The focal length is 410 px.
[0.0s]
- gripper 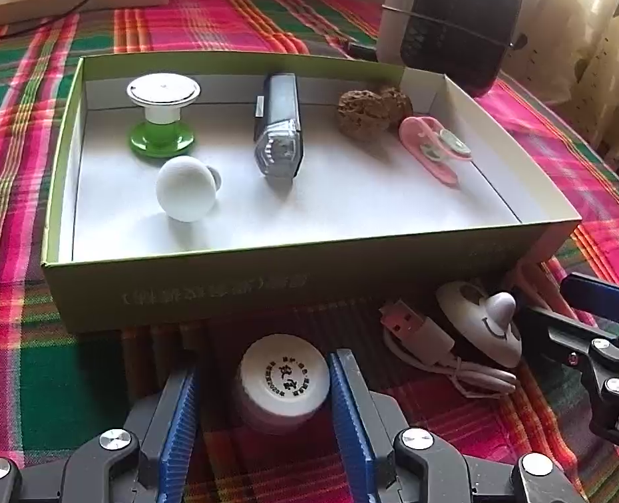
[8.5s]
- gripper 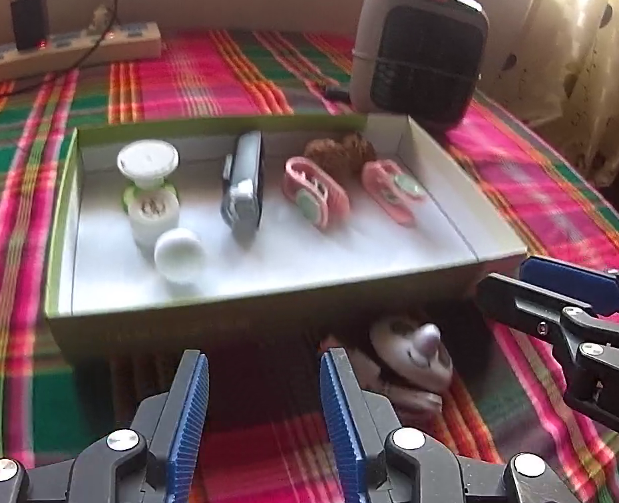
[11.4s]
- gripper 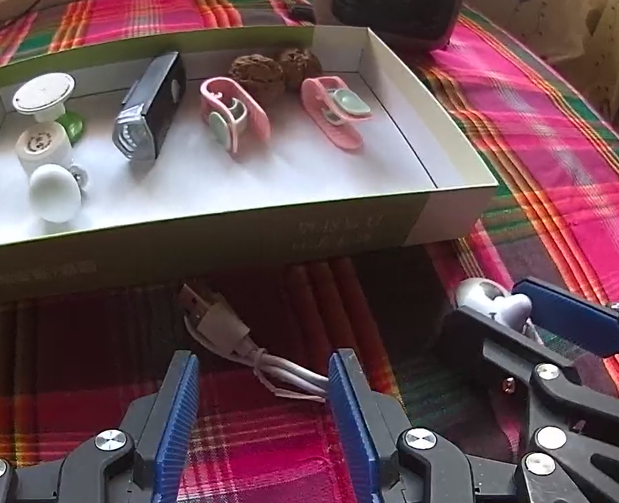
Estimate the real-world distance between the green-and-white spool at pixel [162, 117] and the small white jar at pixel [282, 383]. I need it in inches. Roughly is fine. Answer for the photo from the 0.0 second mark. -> 5 in
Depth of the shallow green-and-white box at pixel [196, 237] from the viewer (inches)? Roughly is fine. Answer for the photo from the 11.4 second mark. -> 5 in
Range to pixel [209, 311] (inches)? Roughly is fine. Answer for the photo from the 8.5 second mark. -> 6 in
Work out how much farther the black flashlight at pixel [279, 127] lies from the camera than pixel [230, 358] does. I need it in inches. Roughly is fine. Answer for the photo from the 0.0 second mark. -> 2 in
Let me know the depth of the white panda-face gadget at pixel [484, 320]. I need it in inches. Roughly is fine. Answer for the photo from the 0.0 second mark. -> 5 in
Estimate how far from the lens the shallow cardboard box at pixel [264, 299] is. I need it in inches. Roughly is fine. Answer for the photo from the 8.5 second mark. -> 6 in
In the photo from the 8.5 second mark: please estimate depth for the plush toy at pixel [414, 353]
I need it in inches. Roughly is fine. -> 7 in
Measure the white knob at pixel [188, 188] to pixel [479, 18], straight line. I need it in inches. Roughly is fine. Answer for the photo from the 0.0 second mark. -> 11 in
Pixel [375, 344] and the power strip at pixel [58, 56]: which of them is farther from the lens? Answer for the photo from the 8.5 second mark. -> The power strip at pixel [58, 56]
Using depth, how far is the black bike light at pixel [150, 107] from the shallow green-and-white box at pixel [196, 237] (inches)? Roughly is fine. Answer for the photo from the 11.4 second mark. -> 3 in
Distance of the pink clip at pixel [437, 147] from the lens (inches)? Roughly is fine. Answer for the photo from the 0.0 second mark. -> 9 in
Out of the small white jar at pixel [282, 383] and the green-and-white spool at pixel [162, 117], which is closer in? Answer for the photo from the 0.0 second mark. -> The small white jar
